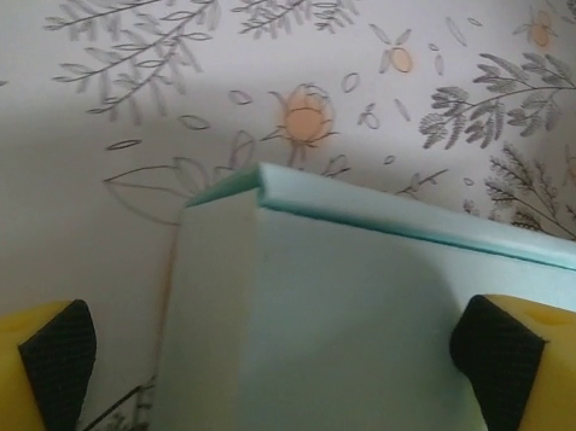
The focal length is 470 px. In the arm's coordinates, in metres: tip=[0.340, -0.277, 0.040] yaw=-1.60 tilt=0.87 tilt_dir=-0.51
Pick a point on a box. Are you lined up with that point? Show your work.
Box: at (364, 328)
Spot straight below the gripper: (280, 321)
Offset right in the picture ≈ 0.010 m
Offset up in the picture ≈ -0.001 m
Picture right, in the arm's axes = (cos(yaw), sin(yaw)) = (cos(-1.60), sin(-1.60)) = (-0.029, -1.000)
Picture up, in the arm's axes = (-sin(yaw), cos(yaw)) = (1.000, -0.029)
Move = offset right × picture right + offset up × picture up = 0.010 × (-0.029, -1.000) + (-0.001) × (1.000, -0.029) = (-0.001, -0.010) m
Target = tip + move = (0.340, -0.277) + (-0.001, -0.010) = (0.339, -0.287) m
Distance to move = √((-0.001)² + (-0.010)²) = 0.010 m
Lined up (within 0.02 m)? 0.010 < 0.02, so yes
